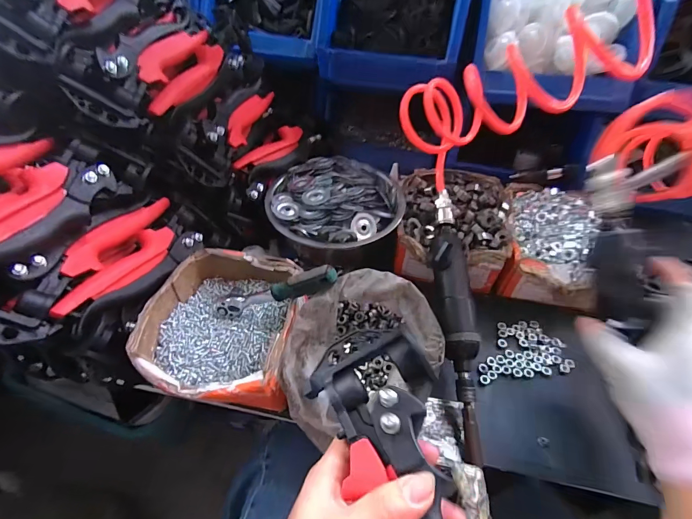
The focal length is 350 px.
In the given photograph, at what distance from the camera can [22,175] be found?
0.318m

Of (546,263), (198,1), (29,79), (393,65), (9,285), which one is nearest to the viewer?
(9,285)

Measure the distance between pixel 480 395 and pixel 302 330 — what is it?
206mm

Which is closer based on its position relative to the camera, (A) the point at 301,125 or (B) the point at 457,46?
(B) the point at 457,46

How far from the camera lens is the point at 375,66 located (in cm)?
50.2

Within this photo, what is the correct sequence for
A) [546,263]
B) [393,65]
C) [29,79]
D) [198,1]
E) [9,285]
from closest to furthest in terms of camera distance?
1. [9,285]
2. [29,79]
3. [546,263]
4. [393,65]
5. [198,1]

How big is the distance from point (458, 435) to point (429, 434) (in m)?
0.029

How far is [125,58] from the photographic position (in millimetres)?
376

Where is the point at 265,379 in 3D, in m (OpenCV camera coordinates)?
(-0.071, 0.105, 0.308)

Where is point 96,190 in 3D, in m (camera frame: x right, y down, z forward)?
(-0.248, -0.068, 0.347)

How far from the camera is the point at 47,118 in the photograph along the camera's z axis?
35.3 centimetres

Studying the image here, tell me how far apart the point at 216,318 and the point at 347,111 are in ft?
1.475

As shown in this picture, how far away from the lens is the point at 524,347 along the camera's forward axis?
41.0 centimetres

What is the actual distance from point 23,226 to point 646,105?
0.561 metres

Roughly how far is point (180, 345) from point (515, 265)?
1.257ft

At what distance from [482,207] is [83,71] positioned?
0.469 metres

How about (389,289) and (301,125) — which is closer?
(389,289)

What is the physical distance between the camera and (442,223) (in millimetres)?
420

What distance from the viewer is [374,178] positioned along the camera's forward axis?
0.491 metres

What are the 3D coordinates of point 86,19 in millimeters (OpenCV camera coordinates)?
(-273, -253, 367)

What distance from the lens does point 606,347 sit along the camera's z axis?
28.1 cm

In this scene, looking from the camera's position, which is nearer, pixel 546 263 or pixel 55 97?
pixel 55 97

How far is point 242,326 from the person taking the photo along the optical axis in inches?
14.97
